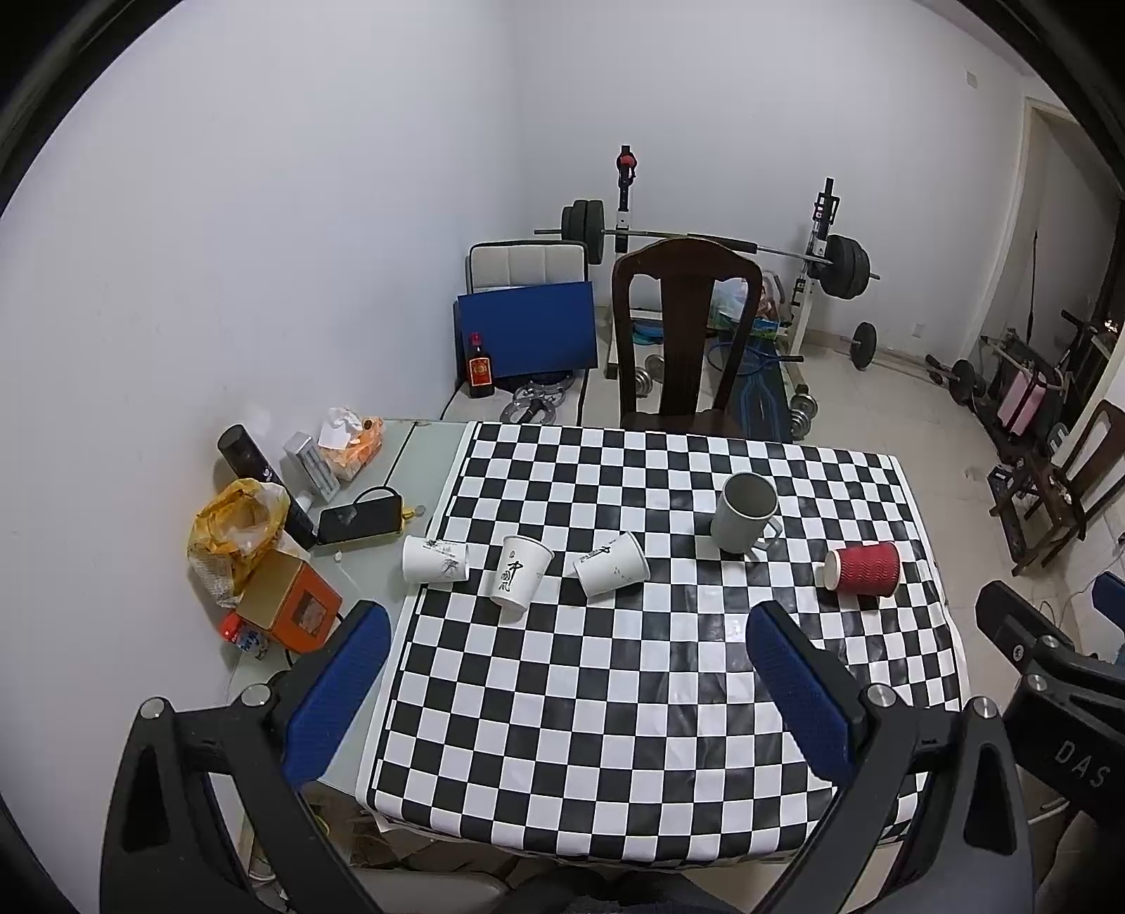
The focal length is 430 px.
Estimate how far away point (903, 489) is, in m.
0.652
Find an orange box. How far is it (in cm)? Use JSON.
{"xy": [287, 597], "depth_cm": 44.9}
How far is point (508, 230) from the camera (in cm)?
163.4
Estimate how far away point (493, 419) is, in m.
1.252
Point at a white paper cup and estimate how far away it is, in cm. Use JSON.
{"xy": [615, 566], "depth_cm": 53.6}
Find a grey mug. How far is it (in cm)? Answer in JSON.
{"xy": [747, 499], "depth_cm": 58.5}
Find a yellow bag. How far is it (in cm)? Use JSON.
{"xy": [236, 528], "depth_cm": 43.8}
